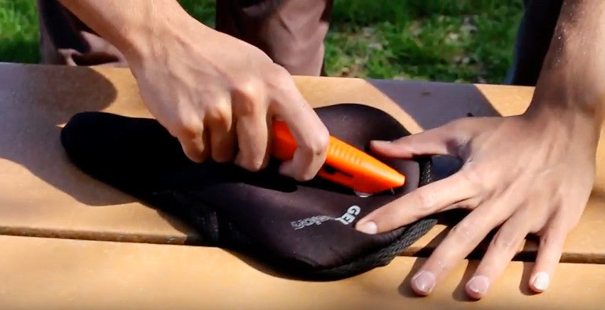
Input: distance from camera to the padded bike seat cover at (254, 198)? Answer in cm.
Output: 78.6cm
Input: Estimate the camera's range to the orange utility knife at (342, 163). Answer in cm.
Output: 79.1cm
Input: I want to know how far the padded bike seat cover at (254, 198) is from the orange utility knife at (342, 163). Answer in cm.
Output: 6.6cm
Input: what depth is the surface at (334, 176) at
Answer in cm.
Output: 80.3cm
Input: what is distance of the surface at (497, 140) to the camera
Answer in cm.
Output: 84.7cm
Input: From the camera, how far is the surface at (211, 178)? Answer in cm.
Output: 80.3cm
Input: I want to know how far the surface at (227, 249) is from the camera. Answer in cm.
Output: 78.9cm
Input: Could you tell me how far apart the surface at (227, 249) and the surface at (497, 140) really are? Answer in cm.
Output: 22.3cm
